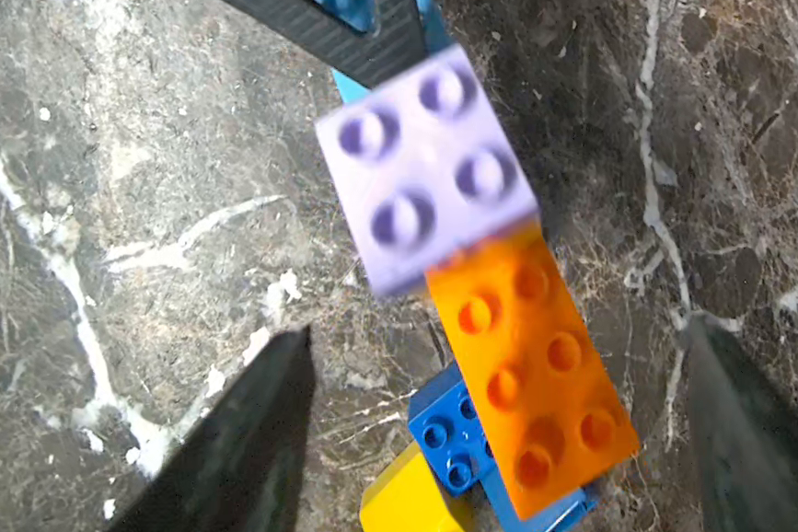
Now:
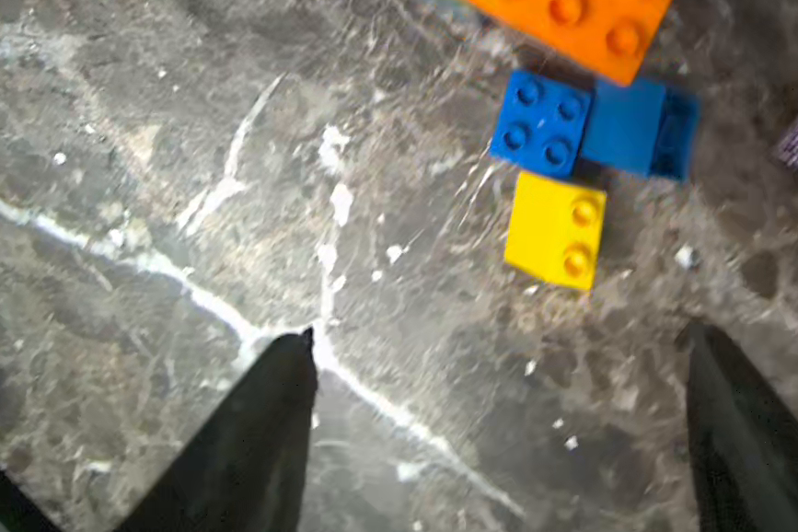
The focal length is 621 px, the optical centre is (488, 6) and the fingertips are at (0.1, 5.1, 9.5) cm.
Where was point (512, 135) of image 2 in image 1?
[434, 429]
